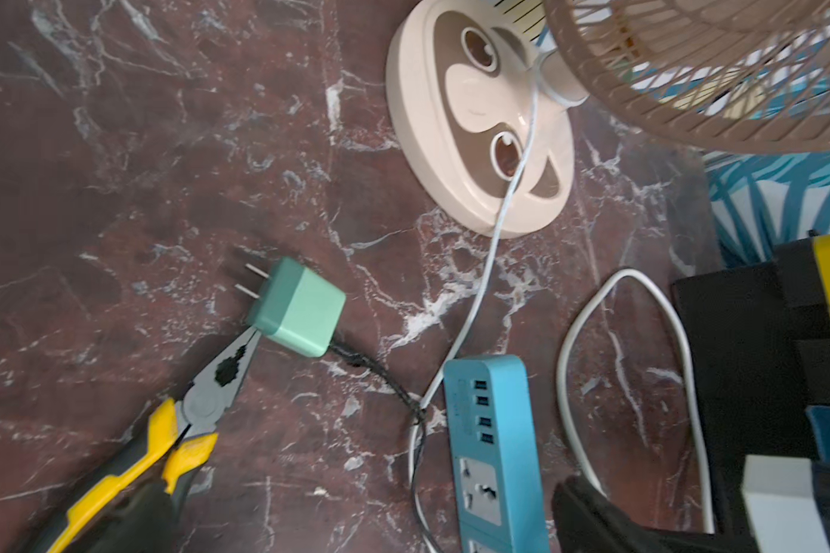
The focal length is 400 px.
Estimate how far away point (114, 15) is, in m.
0.23
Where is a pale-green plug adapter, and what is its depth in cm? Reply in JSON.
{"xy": [297, 308], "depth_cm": 22.6}
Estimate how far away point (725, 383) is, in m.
0.44
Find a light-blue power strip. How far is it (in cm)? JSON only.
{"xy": [503, 534], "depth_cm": 24.6}
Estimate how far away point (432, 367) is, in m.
0.30
